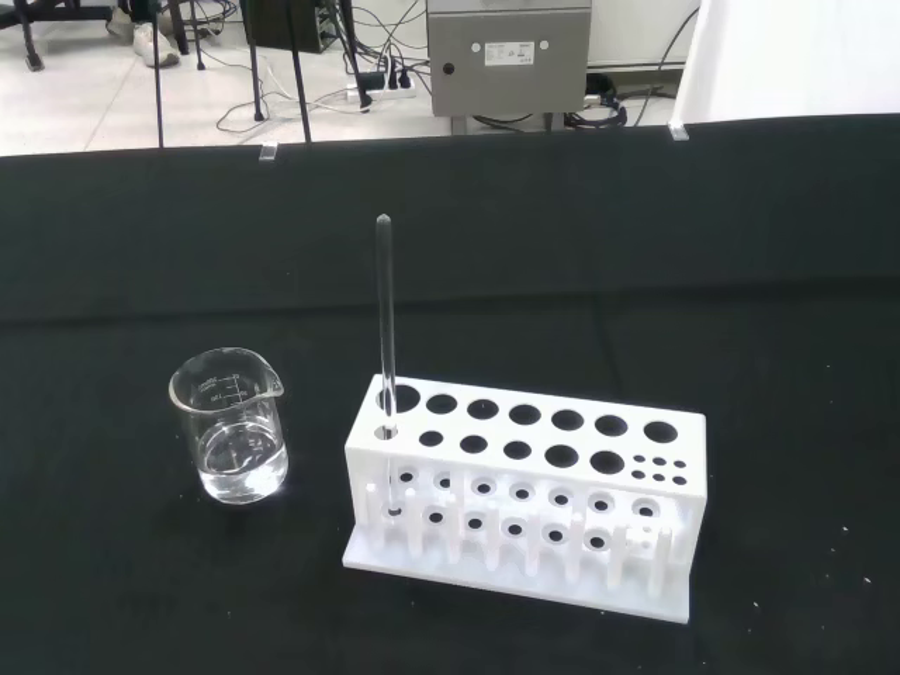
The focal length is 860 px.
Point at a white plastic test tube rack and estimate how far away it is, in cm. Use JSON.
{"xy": [551, 498], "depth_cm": 54.5}
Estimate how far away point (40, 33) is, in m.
3.359
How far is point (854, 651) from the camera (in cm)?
53.3
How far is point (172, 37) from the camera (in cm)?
315.9
